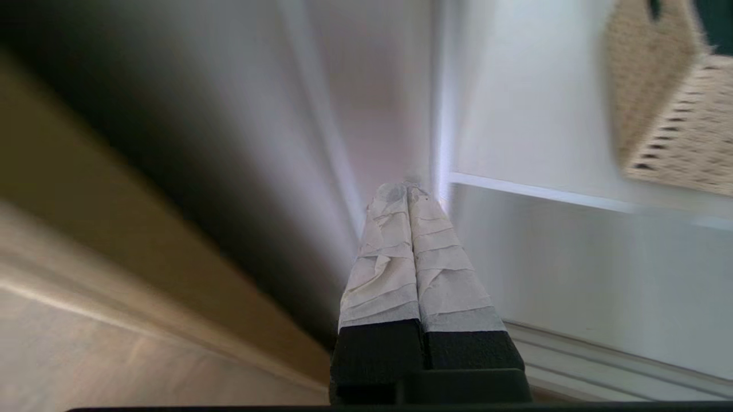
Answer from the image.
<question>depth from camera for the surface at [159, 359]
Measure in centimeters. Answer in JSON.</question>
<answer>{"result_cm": 86.2}</answer>
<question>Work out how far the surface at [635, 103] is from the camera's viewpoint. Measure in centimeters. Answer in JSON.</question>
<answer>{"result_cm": 37.0}</answer>
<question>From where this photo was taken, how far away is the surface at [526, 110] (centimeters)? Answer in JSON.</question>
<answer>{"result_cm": 45.3}</answer>
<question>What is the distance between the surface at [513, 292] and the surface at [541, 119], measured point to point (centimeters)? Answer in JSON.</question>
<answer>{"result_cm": 44.6}</answer>
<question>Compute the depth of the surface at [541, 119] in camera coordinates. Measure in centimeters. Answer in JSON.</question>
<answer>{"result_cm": 44.2}</answer>
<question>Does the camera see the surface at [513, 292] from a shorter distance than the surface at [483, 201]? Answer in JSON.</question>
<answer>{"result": true}</answer>
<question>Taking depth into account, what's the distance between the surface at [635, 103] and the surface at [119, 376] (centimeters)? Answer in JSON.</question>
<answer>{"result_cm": 108.8}</answer>
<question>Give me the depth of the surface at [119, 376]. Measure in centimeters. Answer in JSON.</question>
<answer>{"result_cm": 86.0}</answer>
